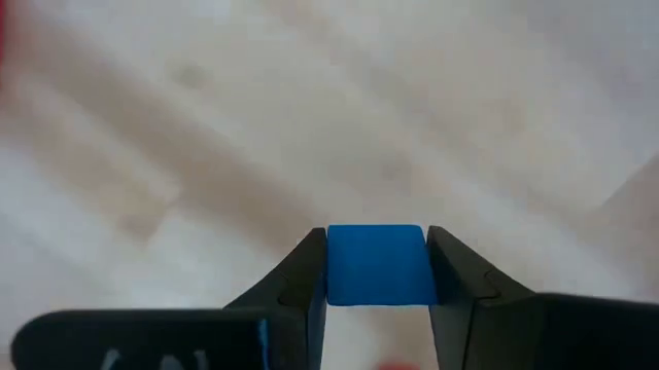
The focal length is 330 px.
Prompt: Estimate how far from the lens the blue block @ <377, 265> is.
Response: around 9.2 centimetres

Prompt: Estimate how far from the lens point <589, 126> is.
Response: around 16.8 centimetres

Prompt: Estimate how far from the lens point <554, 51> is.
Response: around 16.1 centimetres

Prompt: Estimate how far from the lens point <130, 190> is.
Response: around 19.9 centimetres

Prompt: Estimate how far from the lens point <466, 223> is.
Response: around 18.7 centimetres

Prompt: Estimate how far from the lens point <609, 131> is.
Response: around 16.8 centimetres

